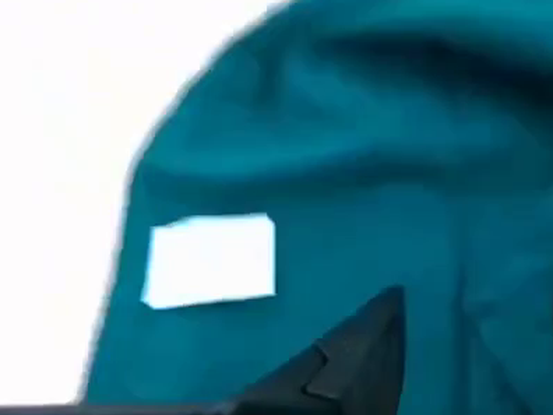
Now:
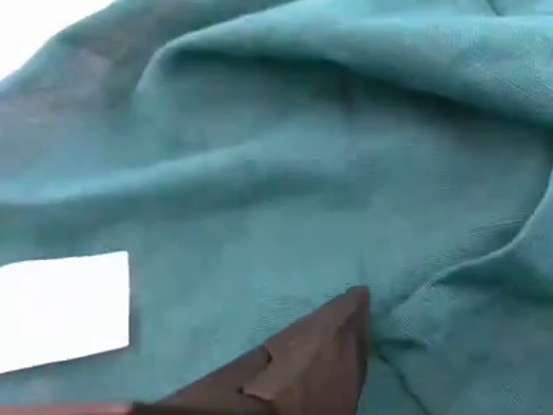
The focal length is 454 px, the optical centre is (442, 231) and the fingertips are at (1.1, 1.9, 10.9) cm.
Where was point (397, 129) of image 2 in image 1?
[494, 117]
